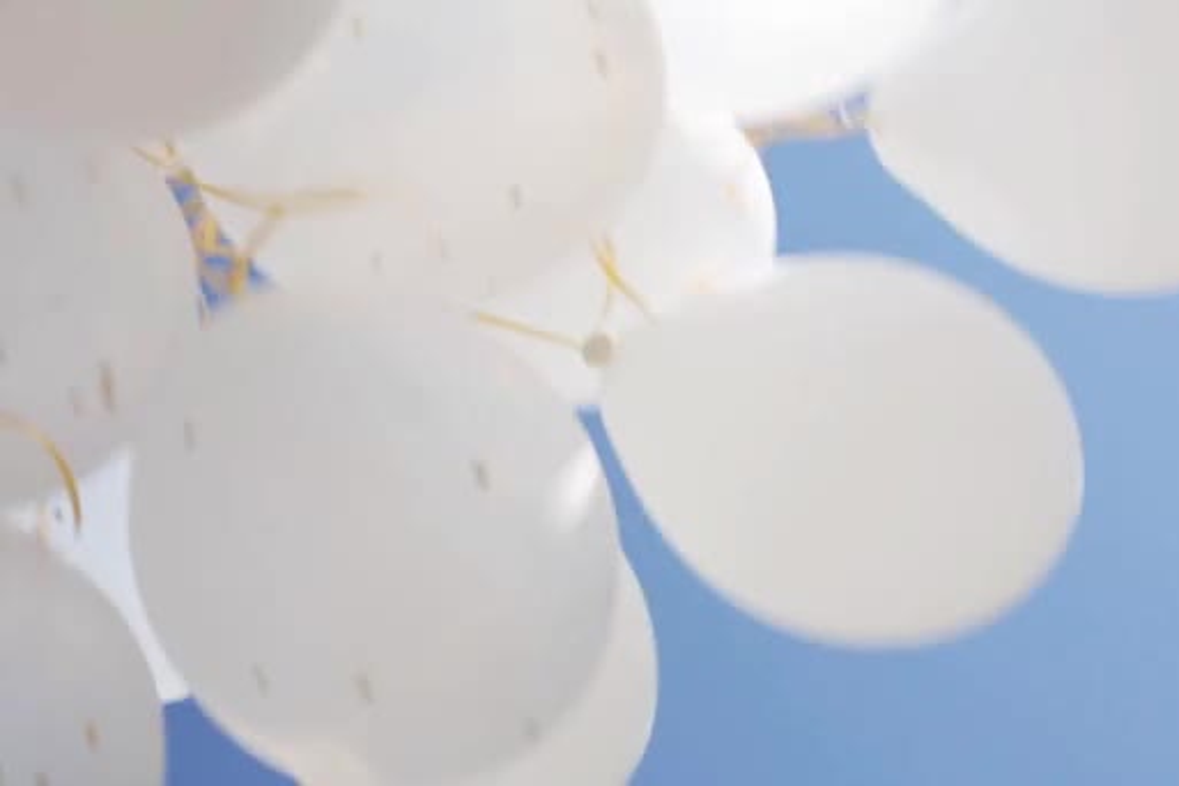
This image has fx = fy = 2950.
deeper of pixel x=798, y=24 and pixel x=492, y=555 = pixel x=798, y=24
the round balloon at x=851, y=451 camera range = 1.69 meters
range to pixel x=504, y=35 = 1.65 meters
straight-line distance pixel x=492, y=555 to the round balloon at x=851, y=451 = 0.22 meters
